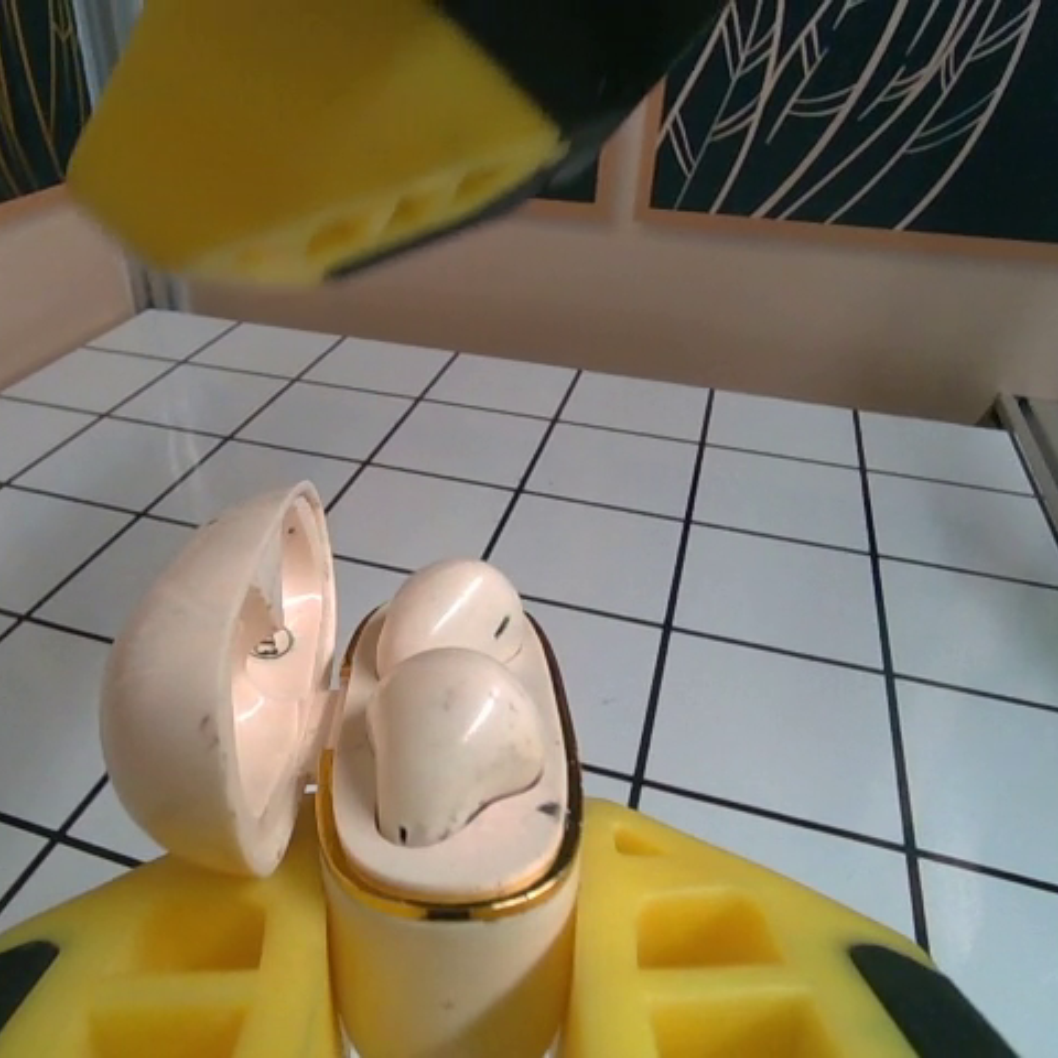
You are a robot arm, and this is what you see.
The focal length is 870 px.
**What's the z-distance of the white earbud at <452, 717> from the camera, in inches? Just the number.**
2.6

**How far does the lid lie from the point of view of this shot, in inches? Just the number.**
2.4

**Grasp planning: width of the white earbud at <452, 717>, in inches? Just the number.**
0.5

